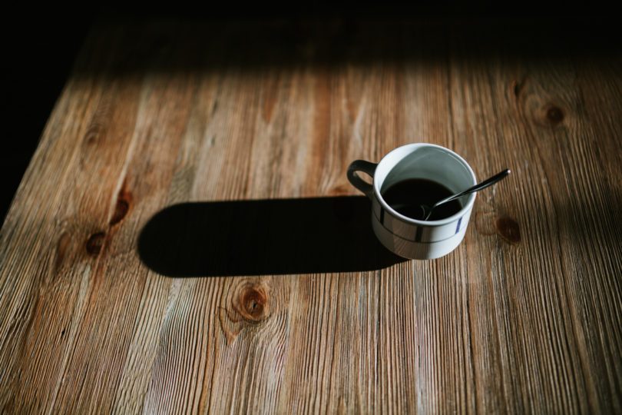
depth of the mug rim
Measure in cm. Leave out the unit.

41.1

What's the camera depth reading for point (x=243, y=327) (cm)? Leave out the unit.

47.1

From this vantage point, how far off is the white ceramic mug (cm)? Leave out the unit.

42.3

Need depth of point (x=301, y=108) from the camera. Measure in cm. Leave out the unit.

60.0

